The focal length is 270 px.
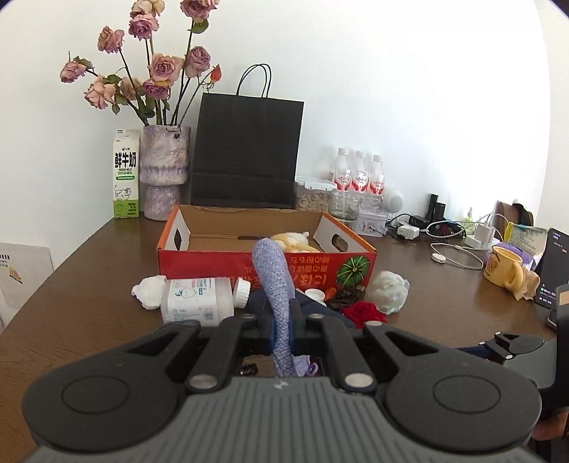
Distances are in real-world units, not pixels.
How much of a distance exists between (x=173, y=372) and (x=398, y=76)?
3.190 feet

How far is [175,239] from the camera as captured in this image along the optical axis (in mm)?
419

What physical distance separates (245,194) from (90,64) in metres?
0.55

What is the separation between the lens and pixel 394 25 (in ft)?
2.10

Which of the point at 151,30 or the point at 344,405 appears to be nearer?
the point at 344,405

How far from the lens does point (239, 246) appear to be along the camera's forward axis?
0.54 m

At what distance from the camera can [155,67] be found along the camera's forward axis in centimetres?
41.6

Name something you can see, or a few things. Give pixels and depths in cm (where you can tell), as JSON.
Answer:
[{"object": "lilac fabric pouch", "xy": [276, 281], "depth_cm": 14.0}, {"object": "yellow mug", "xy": [503, 270], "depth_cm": 48.0}, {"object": "milk carton", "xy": [126, 174], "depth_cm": 59.1}, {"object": "phone", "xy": [553, 267]}, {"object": "white bottle", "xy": [197, 301], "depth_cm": 28.2}, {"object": "black paper bag", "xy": [247, 149], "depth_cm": 62.4}]

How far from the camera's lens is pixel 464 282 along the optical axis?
1.645 feet

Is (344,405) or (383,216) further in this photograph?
(383,216)

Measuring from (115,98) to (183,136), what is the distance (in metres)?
0.20

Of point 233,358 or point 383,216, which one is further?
point 383,216

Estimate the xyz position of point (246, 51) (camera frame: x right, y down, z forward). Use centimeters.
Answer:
(-10.2, -53.5, 61.9)

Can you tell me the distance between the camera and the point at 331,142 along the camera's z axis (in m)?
0.76

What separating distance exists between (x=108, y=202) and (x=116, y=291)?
50.0 centimetres

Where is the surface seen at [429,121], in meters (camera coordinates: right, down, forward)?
(0.535, -0.424, 0.789)

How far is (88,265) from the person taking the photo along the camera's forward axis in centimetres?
38.1

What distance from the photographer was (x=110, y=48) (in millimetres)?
385
